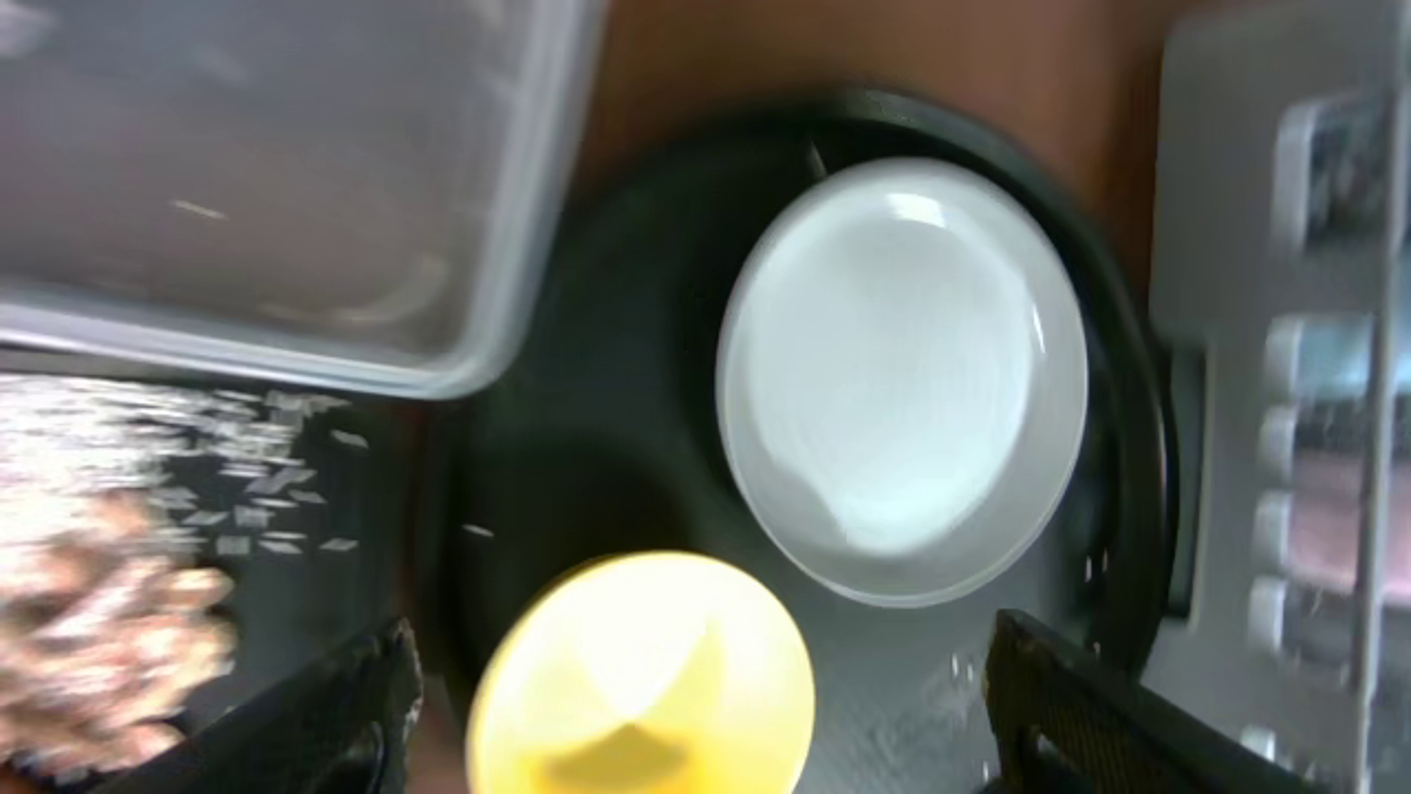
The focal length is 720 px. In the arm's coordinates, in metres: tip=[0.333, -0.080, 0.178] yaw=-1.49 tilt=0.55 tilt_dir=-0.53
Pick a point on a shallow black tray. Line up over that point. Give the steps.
Shallow black tray: pixel (589, 475)
Spot straight below the gripper: (538, 480)
Error right in the picture ≈ 0.020 m
Error up in the picture ≈ 0.001 m
Picture right, in the arm's axes = (cos(yaw), sin(yaw)) = (cos(-1.49), sin(-1.49)) = (0.081, -0.997)
Picture up, in the arm's axes = (-sin(yaw), cos(yaw)) = (0.997, 0.081)
Move = error right · picture right + error up · picture up = 0.020 · (0.081, -0.997) + 0.001 · (0.997, 0.081) = (0.003, -0.020) m
Goal = tip + move = (0.333, -0.080) + (0.003, -0.020) = (0.336, -0.100) m
Length of the move = √(0.003² + (-0.020)²) = 0.02022 m
Lined up before moving (within 0.02 m)? 0.02022 ≥ 0.02, so no
